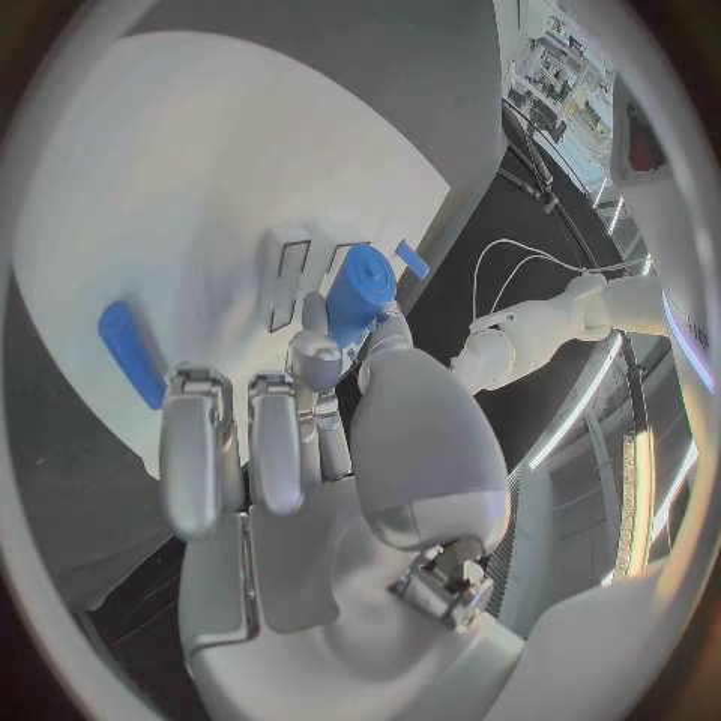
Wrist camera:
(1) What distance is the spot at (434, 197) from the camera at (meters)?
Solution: 0.222 m
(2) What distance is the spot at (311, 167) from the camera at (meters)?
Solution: 0.084 m
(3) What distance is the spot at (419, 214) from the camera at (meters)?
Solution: 0.220 m
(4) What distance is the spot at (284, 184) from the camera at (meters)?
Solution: 0.080 m
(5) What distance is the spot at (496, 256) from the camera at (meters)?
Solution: 0.556 m
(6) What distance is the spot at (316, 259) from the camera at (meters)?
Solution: 0.118 m
